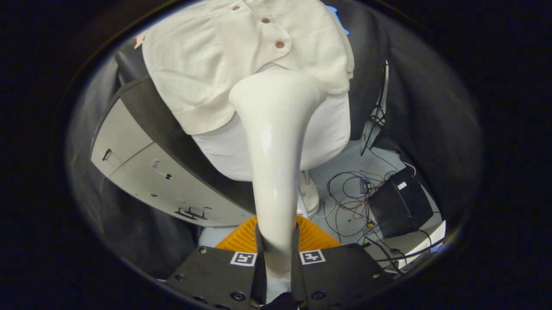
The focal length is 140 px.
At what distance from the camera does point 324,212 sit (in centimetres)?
92.2

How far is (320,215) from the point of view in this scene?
91.6 cm

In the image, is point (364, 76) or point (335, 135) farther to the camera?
point (364, 76)

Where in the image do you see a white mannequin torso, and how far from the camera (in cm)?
(327,129), 29.6 cm

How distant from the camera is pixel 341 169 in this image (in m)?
1.089

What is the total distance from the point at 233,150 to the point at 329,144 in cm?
22.7

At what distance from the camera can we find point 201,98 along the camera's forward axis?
0.655 ft

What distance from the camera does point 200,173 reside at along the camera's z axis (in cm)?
35.9

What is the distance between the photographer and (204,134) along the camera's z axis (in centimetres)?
25.2

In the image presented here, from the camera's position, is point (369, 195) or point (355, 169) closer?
point (369, 195)

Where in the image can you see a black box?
(398, 207)

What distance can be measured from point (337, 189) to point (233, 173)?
880 mm

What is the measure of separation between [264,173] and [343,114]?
0.264 m

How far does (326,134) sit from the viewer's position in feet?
0.997

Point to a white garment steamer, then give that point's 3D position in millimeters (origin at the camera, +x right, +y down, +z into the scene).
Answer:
(276,142), at (-2, -15, 100)

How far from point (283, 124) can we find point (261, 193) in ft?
0.201

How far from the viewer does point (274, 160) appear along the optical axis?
0.100 metres

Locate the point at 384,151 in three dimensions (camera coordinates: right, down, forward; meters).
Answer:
(1.009, -0.103, 1.085)

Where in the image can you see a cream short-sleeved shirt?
[215, 56]

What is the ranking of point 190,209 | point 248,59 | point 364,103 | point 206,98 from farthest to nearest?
point 364,103 > point 190,209 > point 206,98 > point 248,59

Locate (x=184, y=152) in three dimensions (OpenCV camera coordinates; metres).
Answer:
(-0.246, -0.024, 0.309)
